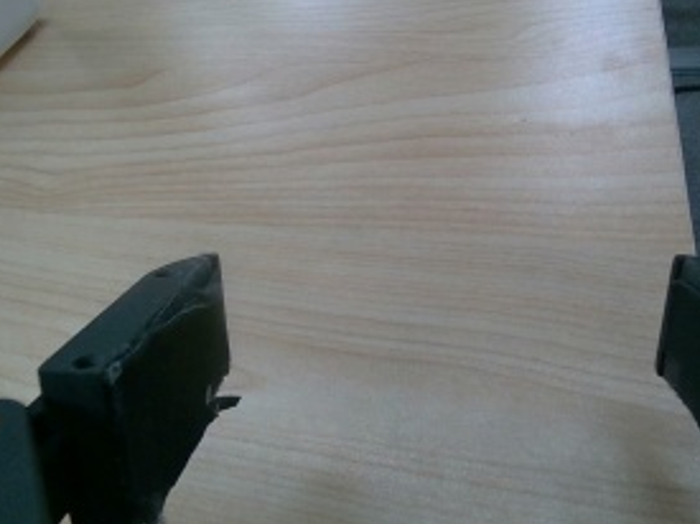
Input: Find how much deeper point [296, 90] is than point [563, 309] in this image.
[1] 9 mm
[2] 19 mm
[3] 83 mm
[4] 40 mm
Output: 3
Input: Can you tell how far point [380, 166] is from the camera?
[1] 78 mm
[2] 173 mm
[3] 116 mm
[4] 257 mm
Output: 2
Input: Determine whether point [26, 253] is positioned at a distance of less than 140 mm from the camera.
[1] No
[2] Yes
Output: 1
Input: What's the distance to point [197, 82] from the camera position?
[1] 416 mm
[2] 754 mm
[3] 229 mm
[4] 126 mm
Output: 3
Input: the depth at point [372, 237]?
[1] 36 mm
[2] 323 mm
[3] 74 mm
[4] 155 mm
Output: 4
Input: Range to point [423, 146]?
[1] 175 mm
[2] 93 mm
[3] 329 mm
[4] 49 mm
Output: 1
